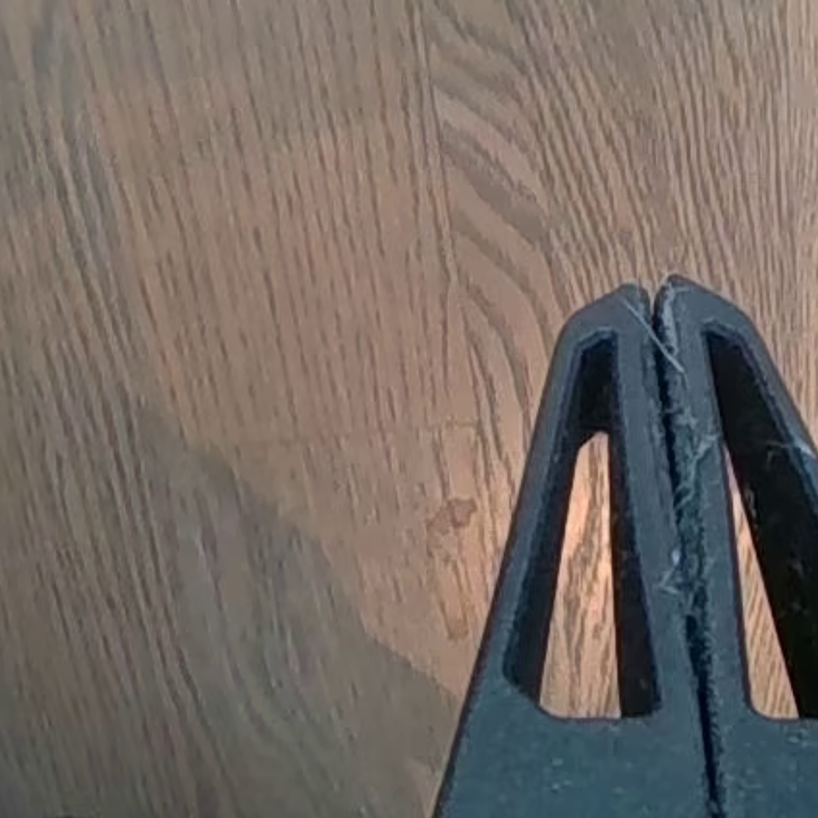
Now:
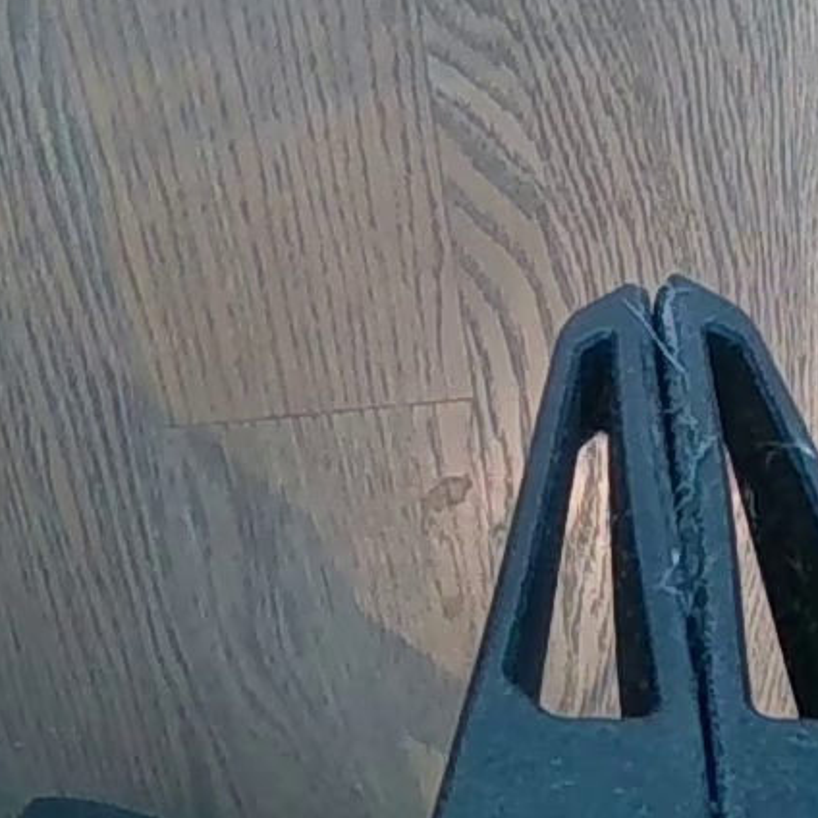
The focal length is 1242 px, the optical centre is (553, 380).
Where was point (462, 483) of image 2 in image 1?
[466, 505]
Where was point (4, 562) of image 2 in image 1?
[18, 584]
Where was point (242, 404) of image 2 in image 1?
[252, 428]
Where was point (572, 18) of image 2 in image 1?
[573, 53]
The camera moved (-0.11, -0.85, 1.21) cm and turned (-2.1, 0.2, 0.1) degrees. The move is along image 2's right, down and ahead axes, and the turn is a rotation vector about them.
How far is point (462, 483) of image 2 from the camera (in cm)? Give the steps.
Same point in image 1: (466, 505)
Lens distortion: small
Without the rotation = (466, 505) rotated by (2.1, -0.2, -0.1) degrees = (462, 459)
Disparity in y = 459 - 483 = -24 px
Pixels from centre = 459 - 380 = 79 px
Depth = (focal length × move down - pixels from centre × move ahead) / disparity = (1242 × (-0.85) - 79 × 1.21) / (-24) = (-1055.7 - 95.59) / (-24) = -1151.29 / (-24) = 48.0 cm
